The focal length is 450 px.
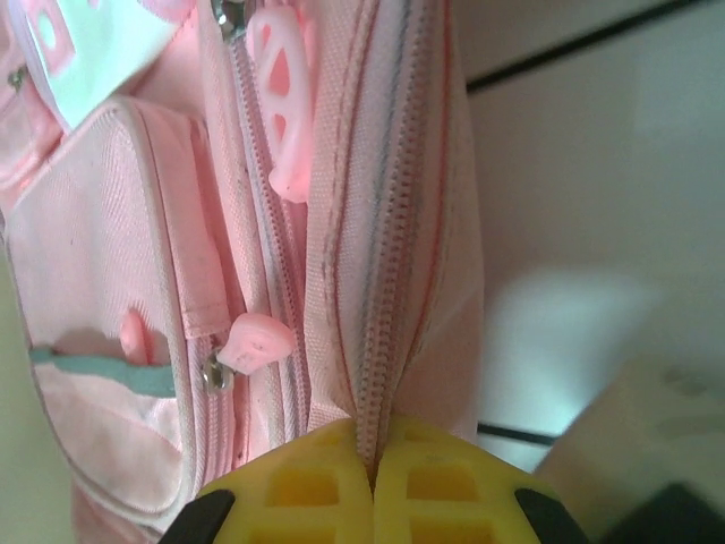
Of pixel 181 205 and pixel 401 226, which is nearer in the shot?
pixel 401 226

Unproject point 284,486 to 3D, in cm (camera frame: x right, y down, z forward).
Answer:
(-1.2, 3.3, 6.9)

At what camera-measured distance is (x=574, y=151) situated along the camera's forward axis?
108 mm

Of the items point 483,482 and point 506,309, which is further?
point 506,309

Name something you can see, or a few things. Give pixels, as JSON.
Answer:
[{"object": "backpack", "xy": [148, 227]}]

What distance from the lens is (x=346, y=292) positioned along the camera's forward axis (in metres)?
0.09

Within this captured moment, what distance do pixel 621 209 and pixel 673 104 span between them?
2.3 cm

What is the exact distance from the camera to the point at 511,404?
130 millimetres

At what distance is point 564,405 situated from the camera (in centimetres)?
11.9

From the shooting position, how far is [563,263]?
0.11 meters

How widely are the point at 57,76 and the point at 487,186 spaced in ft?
0.58

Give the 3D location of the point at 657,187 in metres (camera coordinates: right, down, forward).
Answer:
(0.065, -0.020, 0.097)

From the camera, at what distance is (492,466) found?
6.8cm

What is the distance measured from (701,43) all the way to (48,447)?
405mm

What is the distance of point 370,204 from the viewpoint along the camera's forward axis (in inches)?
3.26

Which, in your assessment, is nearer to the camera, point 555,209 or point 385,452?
point 385,452

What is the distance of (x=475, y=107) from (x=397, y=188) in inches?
2.28

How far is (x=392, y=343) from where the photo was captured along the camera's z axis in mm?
84
